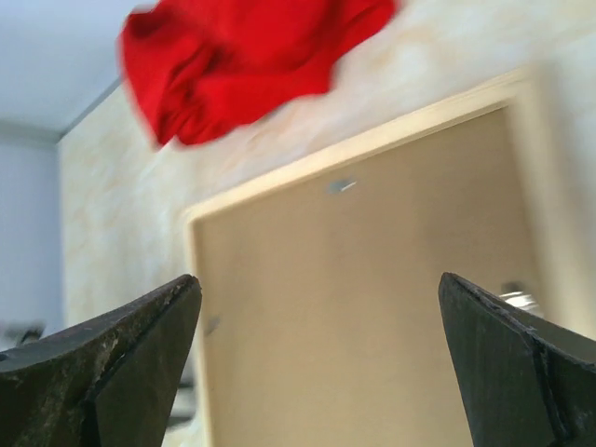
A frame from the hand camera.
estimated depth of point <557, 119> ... 203 mm
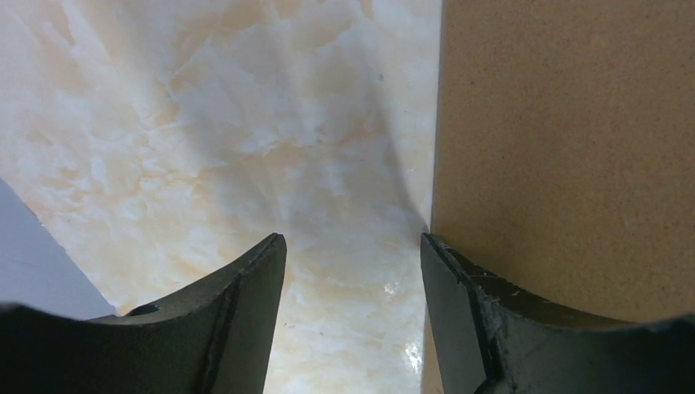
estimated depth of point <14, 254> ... 208 mm
